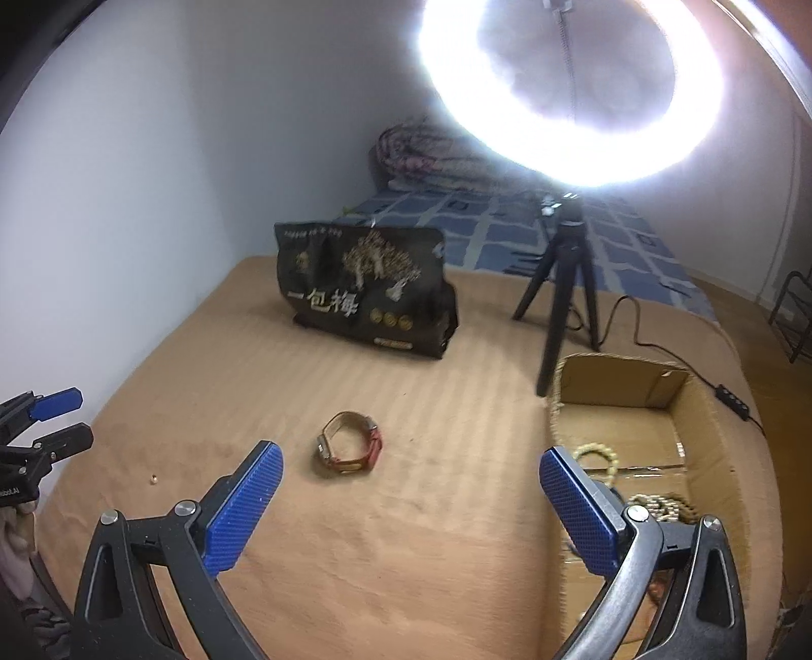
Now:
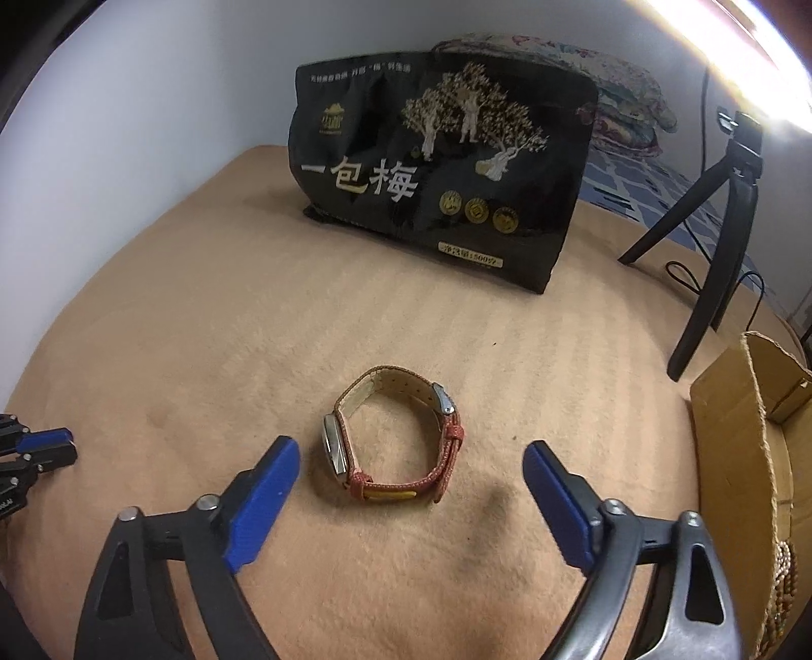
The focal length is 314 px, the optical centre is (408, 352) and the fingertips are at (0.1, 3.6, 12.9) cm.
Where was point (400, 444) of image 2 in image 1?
[355, 447]
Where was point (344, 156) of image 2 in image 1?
[314, 287]
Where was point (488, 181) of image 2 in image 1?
[393, 301]
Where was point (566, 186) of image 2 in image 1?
[432, 299]
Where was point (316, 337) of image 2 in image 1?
[309, 401]
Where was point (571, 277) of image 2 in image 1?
[463, 343]
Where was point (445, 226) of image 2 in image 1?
[375, 328]
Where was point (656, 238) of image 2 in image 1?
[530, 299]
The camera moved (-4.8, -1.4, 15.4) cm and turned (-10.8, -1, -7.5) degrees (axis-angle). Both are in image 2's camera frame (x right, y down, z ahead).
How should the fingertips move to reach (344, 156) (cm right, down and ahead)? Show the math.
Same point in image 1: (314, 287)
Lens distortion: too large to triangulate
Depth by eye ≈ 20.6 cm
Right of the camera ≈ -5.0 cm
Down from the camera ≈ -15.3 cm
From the fingertips = (right, down, depth) - fingertips = (-5.0, -15.3, 20.6) - (0.1, 3.6, 12.9) = (-5.1, -18.9, 7.7) cm
If I closed now, would that point be between the fingertips? no
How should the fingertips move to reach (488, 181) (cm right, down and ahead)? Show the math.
Same point in image 1: (393, 301)
Lens distortion: too large to triangulate
Depth by eye ≈ 16.8 cm
Right of the camera ≈ 5.0 cm
Down from the camera ≈ -10.6 cm
From the fingertips = (right, down, depth) - fingertips = (5.0, -10.6, 16.8) - (0.1, 3.6, 12.9) = (4.9, -14.2, 3.9) cm
If I closed now, would that point be between the fingertips? no
